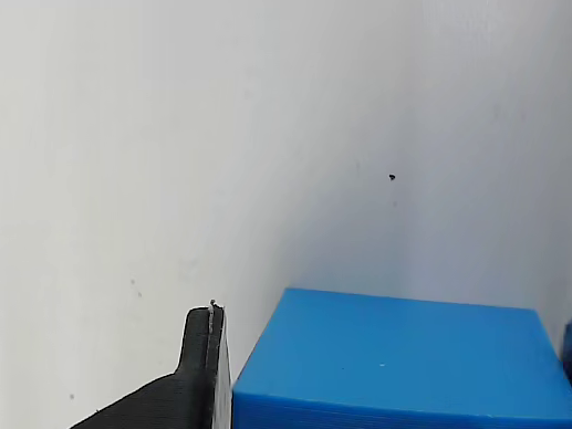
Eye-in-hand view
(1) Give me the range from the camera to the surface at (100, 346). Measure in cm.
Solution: about 17.3 centimetres
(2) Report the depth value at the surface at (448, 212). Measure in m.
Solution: about 0.154 metres
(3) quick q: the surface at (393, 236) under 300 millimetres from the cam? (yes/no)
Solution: yes
